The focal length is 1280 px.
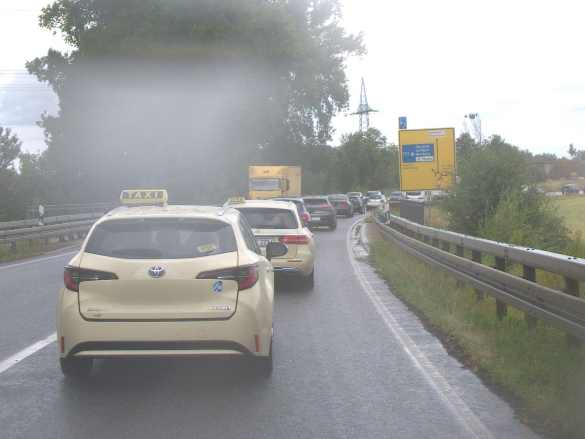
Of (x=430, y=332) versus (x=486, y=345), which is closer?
(x=486, y=345)

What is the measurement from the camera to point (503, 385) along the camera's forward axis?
402 inches

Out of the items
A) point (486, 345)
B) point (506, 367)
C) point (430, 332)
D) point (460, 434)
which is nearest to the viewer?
point (460, 434)

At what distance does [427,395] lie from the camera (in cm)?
991

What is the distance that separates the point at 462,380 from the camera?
424 inches

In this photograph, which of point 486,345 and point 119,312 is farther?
point 486,345

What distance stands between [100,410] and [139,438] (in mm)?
1132

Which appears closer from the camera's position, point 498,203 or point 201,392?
point 201,392

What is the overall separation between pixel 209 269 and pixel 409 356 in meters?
3.29

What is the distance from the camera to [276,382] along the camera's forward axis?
410 inches

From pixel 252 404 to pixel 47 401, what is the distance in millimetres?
1558

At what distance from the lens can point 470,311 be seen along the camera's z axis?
52.2 feet

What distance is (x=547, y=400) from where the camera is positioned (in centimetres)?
923

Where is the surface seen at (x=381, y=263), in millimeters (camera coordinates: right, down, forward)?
(2063, 1015, 29684)

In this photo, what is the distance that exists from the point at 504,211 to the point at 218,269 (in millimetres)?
24215

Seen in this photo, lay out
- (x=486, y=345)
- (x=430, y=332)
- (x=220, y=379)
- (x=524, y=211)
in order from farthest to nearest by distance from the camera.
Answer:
1. (x=524, y=211)
2. (x=430, y=332)
3. (x=486, y=345)
4. (x=220, y=379)

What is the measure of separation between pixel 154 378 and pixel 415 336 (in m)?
4.68

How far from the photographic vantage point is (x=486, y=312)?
16499 mm

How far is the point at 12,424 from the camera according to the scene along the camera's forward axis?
349 inches

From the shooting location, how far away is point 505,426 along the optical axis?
8.66m

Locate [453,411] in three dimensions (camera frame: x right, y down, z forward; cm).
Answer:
(113, 134, 904)

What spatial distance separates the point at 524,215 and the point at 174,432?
2296 cm

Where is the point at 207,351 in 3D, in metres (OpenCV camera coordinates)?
(-0.64, 1.00, 9.76)
